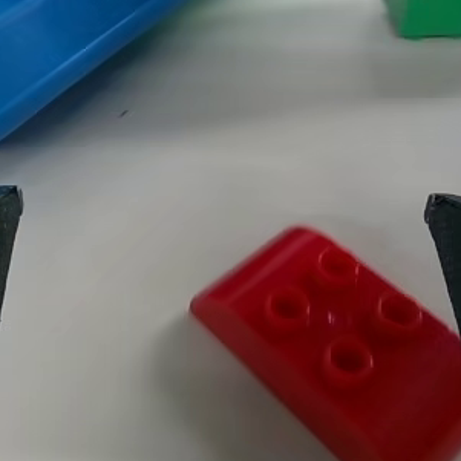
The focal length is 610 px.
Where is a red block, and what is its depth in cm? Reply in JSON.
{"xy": [359, 362], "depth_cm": 11.9}
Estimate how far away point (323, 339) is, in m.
0.123
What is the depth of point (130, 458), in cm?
12.1
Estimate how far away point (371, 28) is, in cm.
23.4
